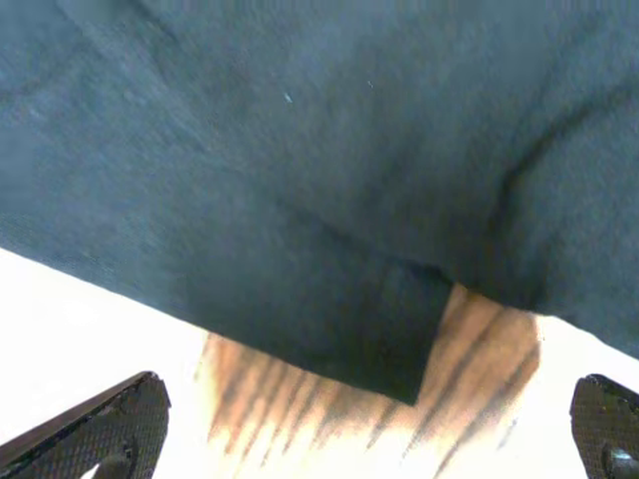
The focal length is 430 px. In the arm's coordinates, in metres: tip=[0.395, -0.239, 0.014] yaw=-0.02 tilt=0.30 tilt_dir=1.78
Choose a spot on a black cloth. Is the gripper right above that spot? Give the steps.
Black cloth: at (273, 164)
Where the gripper would land: (373, 361)
Error right in the image: about -0.025 m
Error up in the image: about 0.051 m
Image right, in the arm's axes = (cos(yaw), sin(yaw)) = (cos(-0.02), sin(-0.02)) = (1.000, -0.020)
Image up, in the arm's axes = (-sin(yaw), cos(yaw)) = (0.020, 1.000)
Move = error right * image right + error up * image up = -0.025 * (1.000, -0.020) + 0.051 * (0.020, 1.000) = (-0.024, 0.051) m
Target = tip + move = (0.395, -0.239) + (-0.024, 0.051) = (0.371, -0.188) m
Distance to move = sqrt((-0.024)^2 + 0.051^2) = 0.056 m
Lined up (within 0.02 m)? 0.056 >= 0.02, so no
